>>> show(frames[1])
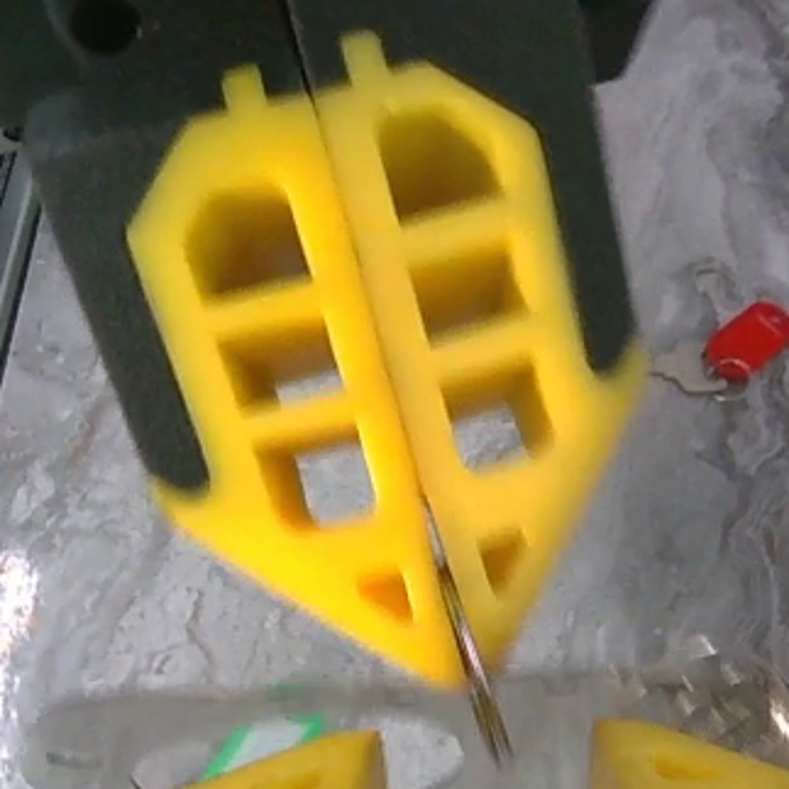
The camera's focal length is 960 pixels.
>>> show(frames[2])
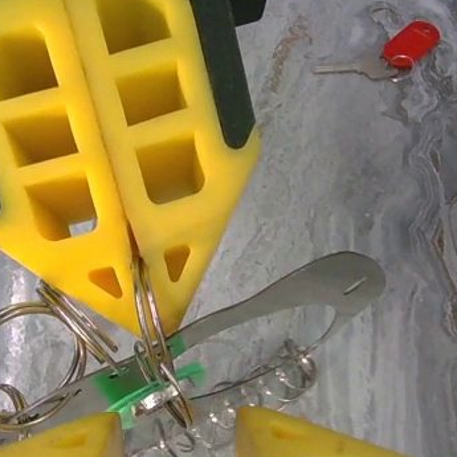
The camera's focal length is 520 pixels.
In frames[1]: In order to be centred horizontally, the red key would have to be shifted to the left.
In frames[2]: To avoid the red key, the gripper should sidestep left.
